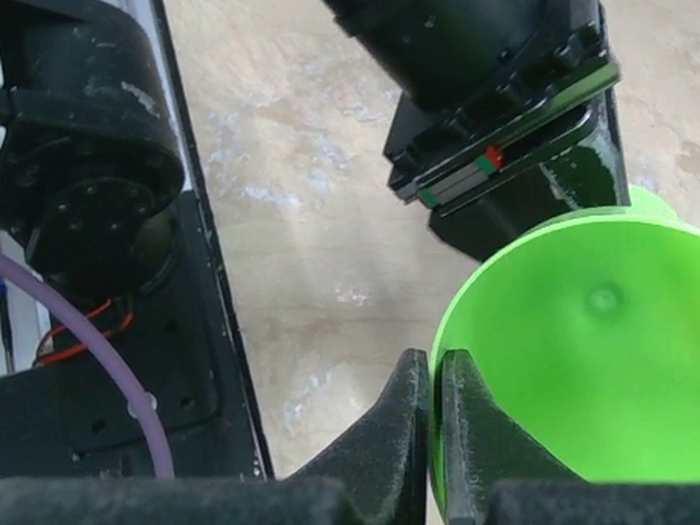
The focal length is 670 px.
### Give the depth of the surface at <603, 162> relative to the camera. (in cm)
19.6

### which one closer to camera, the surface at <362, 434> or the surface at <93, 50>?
surface at <362, 434>

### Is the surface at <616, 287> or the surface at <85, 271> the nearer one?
surface at <616, 287>

